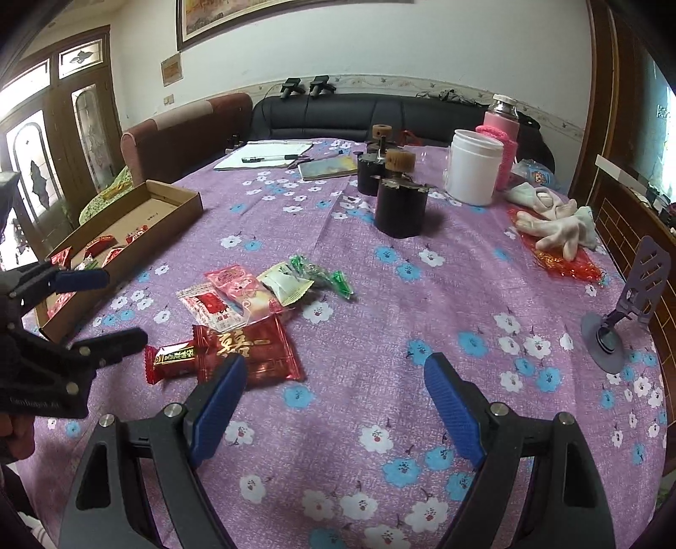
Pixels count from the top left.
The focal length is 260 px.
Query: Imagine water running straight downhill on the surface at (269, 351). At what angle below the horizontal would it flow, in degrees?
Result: About 27 degrees.
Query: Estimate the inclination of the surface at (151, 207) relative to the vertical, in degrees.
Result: About 86 degrees.
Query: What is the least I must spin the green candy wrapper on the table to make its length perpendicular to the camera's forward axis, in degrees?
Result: About 37 degrees.
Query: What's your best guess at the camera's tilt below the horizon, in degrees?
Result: About 43 degrees.
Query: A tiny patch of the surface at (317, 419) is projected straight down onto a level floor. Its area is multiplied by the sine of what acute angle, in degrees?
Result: About 90 degrees.
